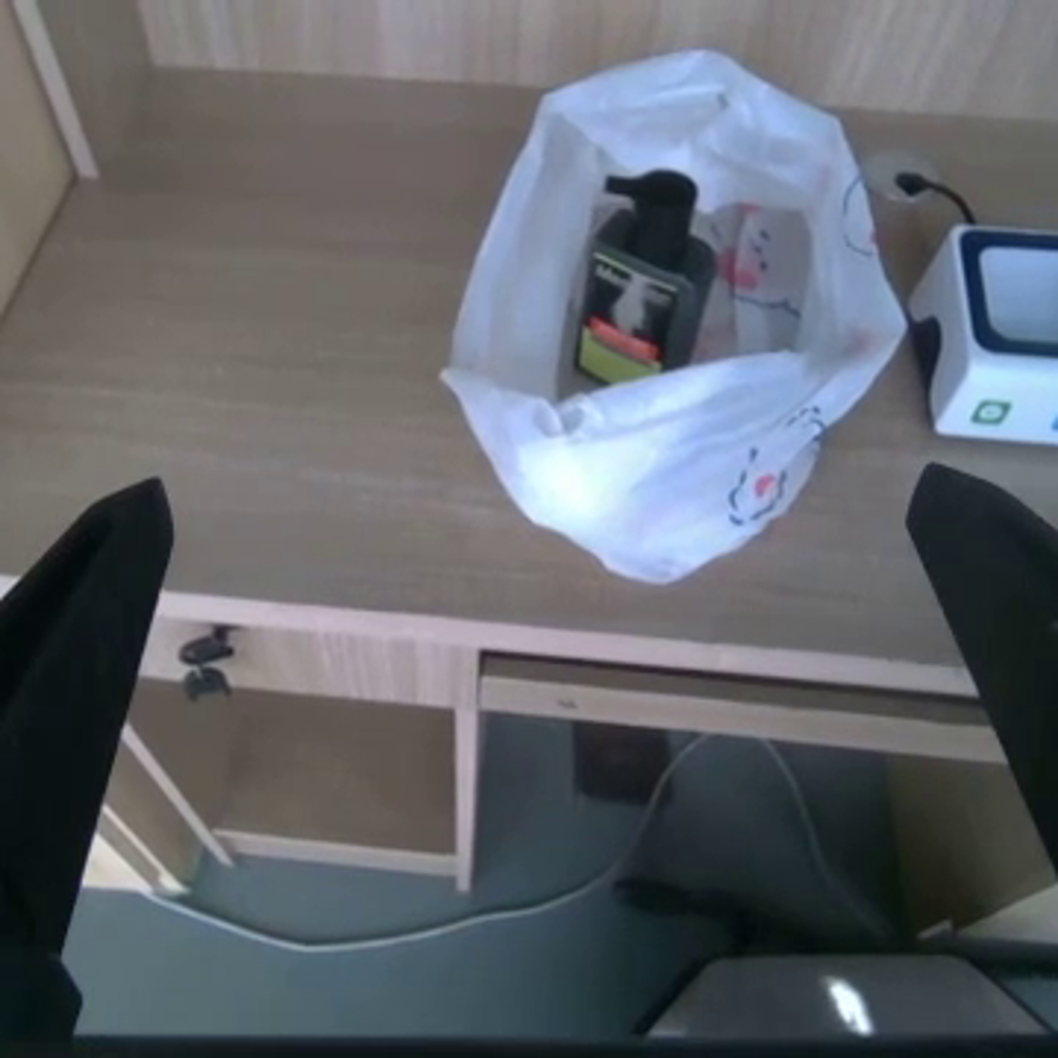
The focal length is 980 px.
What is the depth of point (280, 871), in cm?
110.0
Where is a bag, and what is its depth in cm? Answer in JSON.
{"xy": [683, 324], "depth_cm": 52.0}
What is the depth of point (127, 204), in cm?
67.0
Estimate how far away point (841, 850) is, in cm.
111.0
